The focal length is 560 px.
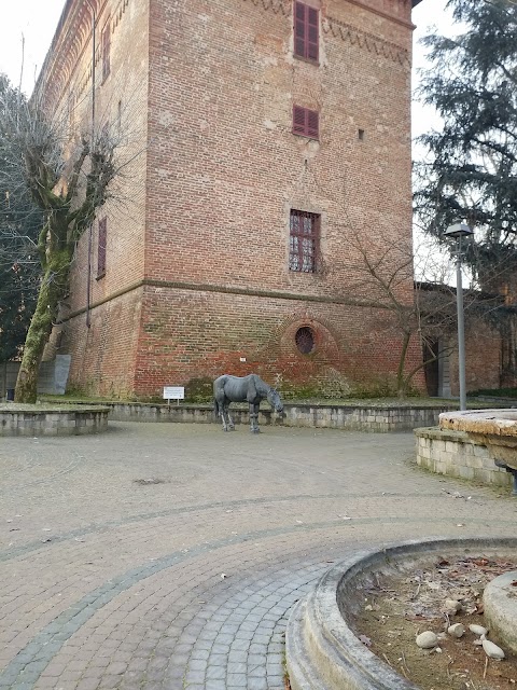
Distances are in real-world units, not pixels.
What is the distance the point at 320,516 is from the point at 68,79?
80.5 ft

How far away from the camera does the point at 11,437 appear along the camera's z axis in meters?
11.5

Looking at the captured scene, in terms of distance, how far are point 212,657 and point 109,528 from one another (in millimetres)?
2606

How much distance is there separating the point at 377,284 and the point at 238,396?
6264mm

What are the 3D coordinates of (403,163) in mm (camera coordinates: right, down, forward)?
(5382, -6743, 20844)

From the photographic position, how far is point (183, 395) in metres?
15.3

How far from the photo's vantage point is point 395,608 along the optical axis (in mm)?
3160

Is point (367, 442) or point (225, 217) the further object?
point (225, 217)

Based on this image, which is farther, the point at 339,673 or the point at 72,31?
the point at 72,31

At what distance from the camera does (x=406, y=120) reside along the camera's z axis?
2100cm

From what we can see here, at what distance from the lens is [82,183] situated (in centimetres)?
1778

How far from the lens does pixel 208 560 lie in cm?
433

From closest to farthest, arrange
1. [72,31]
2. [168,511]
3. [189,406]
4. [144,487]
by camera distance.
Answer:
[168,511] → [144,487] → [189,406] → [72,31]

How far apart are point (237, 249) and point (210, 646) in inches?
587

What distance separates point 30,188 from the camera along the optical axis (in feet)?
45.6

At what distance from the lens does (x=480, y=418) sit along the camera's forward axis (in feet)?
10.3

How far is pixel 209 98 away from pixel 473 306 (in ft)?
33.5

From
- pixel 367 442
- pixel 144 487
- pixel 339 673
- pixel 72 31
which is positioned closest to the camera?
pixel 339 673

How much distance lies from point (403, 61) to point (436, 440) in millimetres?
17573

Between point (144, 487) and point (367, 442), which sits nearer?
point (144, 487)

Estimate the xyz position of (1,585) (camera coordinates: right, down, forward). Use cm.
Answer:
(-171, 160, 373)

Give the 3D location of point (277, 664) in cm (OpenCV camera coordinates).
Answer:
(9, 155, 272)

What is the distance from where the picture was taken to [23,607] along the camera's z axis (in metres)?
3.39
